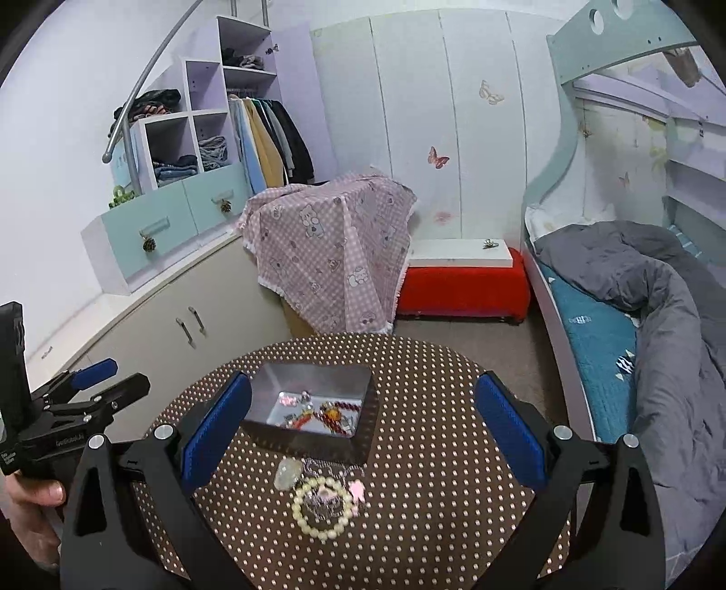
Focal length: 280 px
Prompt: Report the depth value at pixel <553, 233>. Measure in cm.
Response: ~112.3 centimetres.

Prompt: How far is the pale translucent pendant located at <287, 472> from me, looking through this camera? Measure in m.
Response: ~0.257 metres.

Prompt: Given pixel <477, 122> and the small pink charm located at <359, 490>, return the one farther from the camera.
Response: Pixel <477, 122>.

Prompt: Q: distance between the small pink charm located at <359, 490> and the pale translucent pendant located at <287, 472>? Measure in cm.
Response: ~8.3 centimetres.

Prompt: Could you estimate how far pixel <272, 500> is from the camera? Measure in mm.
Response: ~230 millimetres.

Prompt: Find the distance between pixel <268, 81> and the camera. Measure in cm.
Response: ~127.9 centimetres.

